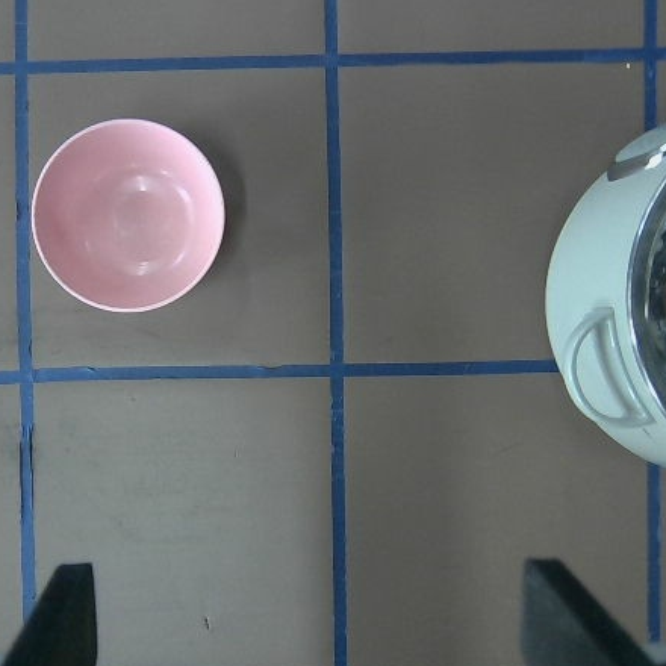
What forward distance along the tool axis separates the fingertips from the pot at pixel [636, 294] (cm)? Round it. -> 25
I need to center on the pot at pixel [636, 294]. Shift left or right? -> right
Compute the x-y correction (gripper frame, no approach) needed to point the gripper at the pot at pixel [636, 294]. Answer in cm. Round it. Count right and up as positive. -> [21, 5]
